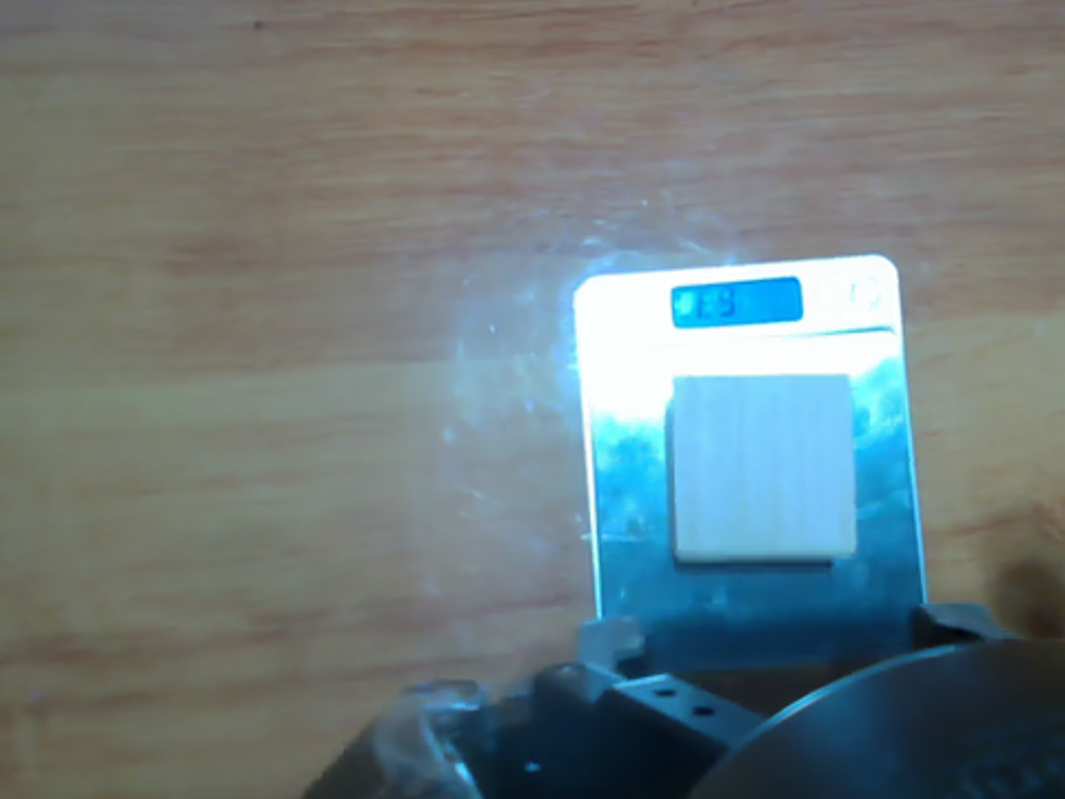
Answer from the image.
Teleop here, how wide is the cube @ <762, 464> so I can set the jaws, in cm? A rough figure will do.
5 centimetres
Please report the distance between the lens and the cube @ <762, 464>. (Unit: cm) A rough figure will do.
27 centimetres
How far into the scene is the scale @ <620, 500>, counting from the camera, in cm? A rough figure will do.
32 centimetres
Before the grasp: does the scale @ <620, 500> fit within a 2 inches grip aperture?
No
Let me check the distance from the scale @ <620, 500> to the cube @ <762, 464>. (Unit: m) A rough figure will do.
0.07 metres
